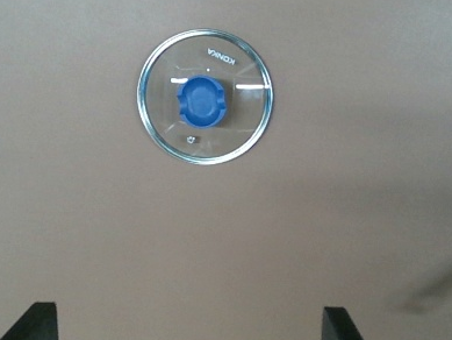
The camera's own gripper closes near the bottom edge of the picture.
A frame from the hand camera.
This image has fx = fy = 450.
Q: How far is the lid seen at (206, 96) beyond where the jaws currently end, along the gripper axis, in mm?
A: 369 millimetres from the fingertips.
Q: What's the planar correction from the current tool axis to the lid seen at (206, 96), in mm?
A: Move 5 millimetres left and 107 millimetres up.
